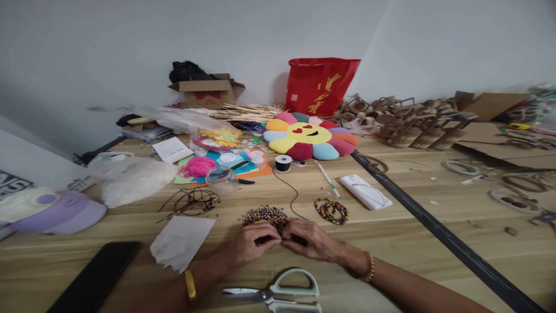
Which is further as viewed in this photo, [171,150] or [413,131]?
[413,131]

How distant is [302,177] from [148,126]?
812mm

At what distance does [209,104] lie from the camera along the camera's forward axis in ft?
2.488

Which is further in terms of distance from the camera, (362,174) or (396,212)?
(362,174)

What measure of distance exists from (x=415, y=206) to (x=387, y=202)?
11.1 centimetres

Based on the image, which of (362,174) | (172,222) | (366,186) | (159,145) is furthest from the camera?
(159,145)

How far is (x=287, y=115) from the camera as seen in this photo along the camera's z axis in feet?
2.547

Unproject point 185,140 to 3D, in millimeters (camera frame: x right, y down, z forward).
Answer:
(-440, -124, 684)

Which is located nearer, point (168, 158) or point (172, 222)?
point (172, 222)

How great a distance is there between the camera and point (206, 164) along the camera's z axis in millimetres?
482

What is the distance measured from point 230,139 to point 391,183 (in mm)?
677

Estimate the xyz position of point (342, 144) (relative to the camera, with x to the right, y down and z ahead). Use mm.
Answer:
(324, -92, 622)

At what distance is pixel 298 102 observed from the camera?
78.6 centimetres

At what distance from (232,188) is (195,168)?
0.533ft

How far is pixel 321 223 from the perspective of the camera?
0.349m

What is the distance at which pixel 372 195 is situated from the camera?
0.392 metres

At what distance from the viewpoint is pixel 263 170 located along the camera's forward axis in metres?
0.522

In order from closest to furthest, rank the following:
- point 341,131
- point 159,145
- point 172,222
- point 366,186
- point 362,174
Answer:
point 172,222 < point 366,186 < point 362,174 < point 159,145 < point 341,131

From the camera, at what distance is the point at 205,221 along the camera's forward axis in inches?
14.00

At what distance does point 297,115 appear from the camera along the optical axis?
0.779m

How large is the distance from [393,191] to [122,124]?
119.4cm

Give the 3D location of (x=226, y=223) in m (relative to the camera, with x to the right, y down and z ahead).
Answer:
(-0.120, 0.223, 0.351)

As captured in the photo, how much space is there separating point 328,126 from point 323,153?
31.1cm
